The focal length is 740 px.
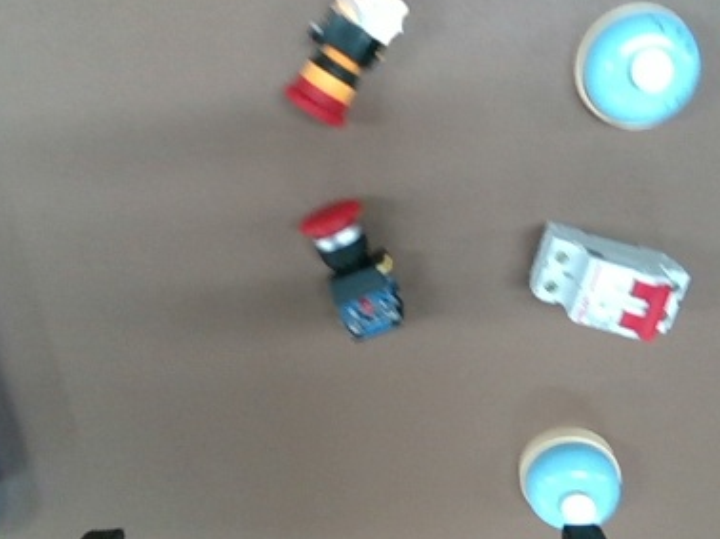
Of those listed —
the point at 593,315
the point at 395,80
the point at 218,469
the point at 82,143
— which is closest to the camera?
the point at 593,315

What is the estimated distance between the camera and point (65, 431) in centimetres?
51.3

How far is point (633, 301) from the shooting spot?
0.374 metres

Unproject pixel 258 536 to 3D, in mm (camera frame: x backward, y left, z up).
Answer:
(-523, 72, -189)

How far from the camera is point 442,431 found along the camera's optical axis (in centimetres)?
48.3

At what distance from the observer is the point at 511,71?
1.345ft

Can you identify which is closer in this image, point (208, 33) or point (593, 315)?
point (593, 315)

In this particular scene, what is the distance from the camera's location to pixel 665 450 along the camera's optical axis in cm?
46.9

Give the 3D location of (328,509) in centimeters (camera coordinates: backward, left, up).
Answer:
(-51.0, 2.1, -16.6)

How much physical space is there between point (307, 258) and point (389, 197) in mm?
64

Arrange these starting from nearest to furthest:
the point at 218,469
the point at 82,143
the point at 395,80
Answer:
the point at 395,80, the point at 82,143, the point at 218,469

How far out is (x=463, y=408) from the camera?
1.564 feet

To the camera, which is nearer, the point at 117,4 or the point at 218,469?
the point at 117,4

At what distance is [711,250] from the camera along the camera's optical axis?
0.426 metres

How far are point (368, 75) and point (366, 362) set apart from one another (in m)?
0.179

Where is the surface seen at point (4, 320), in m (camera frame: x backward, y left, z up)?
(-0.492, 0.233, -0.034)

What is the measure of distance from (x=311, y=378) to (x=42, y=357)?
0.591 ft

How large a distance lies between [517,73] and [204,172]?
192 millimetres

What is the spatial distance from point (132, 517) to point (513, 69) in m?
0.399

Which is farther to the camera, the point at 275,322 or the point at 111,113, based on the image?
the point at 275,322

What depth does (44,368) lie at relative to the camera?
50.0 centimetres

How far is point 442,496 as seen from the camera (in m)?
0.497

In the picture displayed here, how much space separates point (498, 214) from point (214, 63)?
18.6 cm
